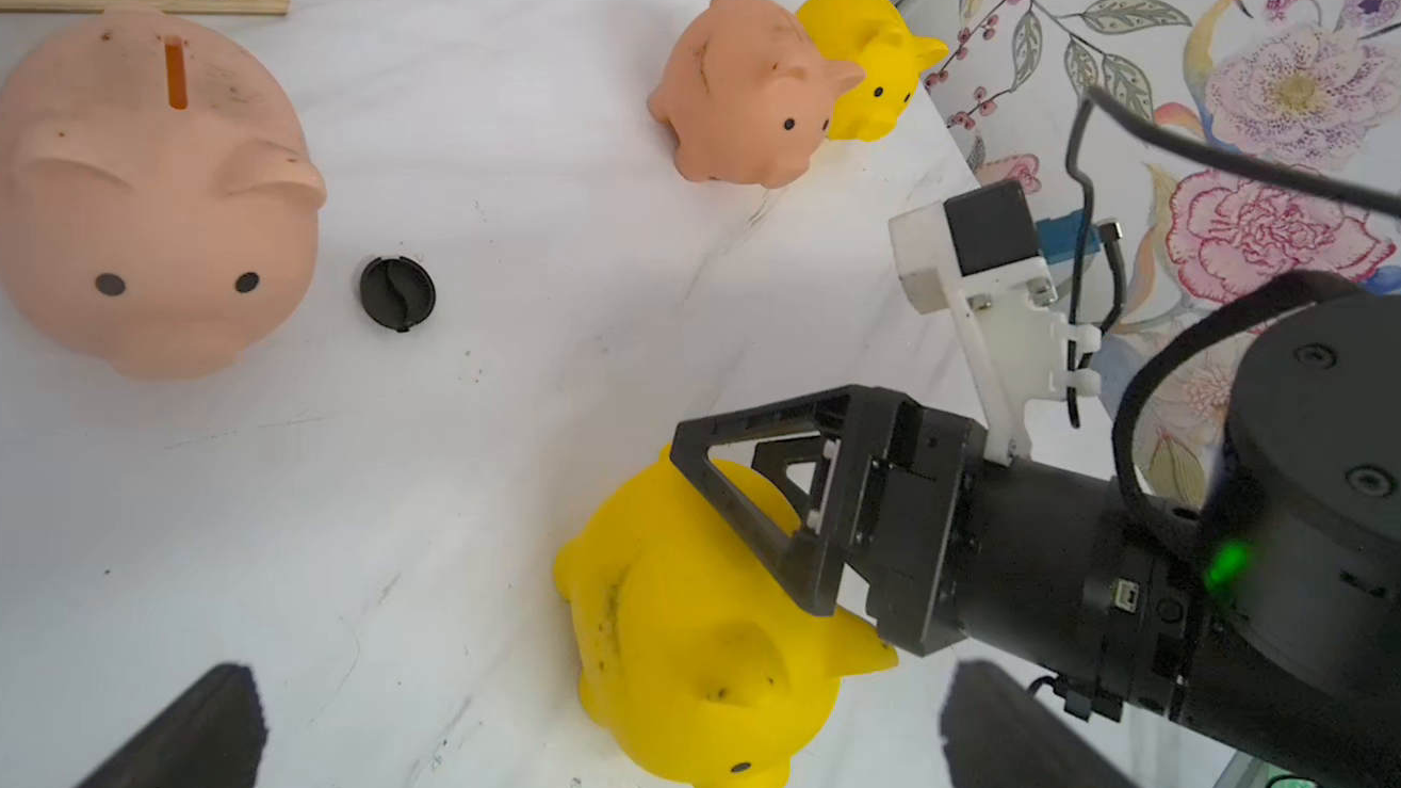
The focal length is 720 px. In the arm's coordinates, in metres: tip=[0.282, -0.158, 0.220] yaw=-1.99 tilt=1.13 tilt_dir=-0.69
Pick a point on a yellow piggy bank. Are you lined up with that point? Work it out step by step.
Yellow piggy bank: pixel (712, 670)
Going straight down, the gripper lands at: (313, 770)
Gap right in the image ~ 0.101 m
Gap up in the image ~ 0.024 m
Image right, in the arm's axes = (cos(yaw), sin(yaw)) = (cos(-1.99), sin(-1.99)) = (-0.407, -0.913)
Image up, in the arm's axes = (-sin(yaw), cos(yaw)) = (0.913, -0.407)
Move = gap right * image right + gap up * image up = 0.101 * (-0.407, -0.913) + 0.024 * (0.913, -0.407) = (-0.019, -0.102) m
Goal = tip + move = (0.282, -0.158) + (-0.019, -0.102) = (0.263, -0.260) m
Distance to move = sqrt((-0.019)**2 + (-0.102)**2) = 0.104 m
Lined up (within 0.02 m)? 0.104 >= 0.02, so no
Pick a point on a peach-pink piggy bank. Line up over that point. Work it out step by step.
Peach-pink piggy bank: pixel (150, 176)
Going straight down, the gripper lands at: (313, 770)
Gap right in the image ~ -0.092 m
Gap up in the image ~ 0.132 m
Image right, in the arm's axes = (cos(yaw), sin(yaw)) = (cos(-1.99), sin(-1.99)) = (-0.407, -0.913)
Image up, in the arm's axes = (-sin(yaw), cos(yaw)) = (0.913, -0.407)
Move = gap right * image right + gap up * image up = -0.092 * (-0.407, -0.913) + 0.132 * (0.913, -0.407) = (0.158, 0.030) m
Goal = tip + move = (0.282, -0.158) + (0.158, 0.030) = (0.440, -0.128) m
Distance to move = sqrt(0.158**2 + 0.030**2) = 0.161 m
Already lined up (within 0.02 m)? 0.161 >= 0.02, so no
